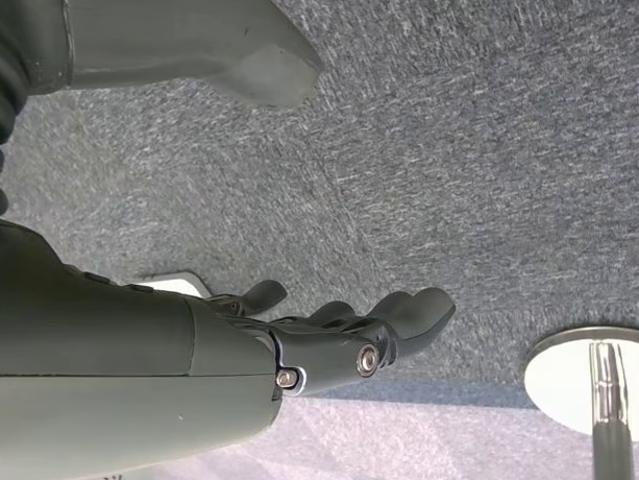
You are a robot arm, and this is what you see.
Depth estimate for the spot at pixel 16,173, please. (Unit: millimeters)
1159 mm
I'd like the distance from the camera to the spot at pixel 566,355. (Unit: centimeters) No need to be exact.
82 cm
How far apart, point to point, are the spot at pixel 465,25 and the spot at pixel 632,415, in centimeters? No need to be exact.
78 cm
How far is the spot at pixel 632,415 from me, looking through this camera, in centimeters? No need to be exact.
83 cm
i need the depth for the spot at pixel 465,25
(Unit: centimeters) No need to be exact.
58 cm
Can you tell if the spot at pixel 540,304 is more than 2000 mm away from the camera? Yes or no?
no
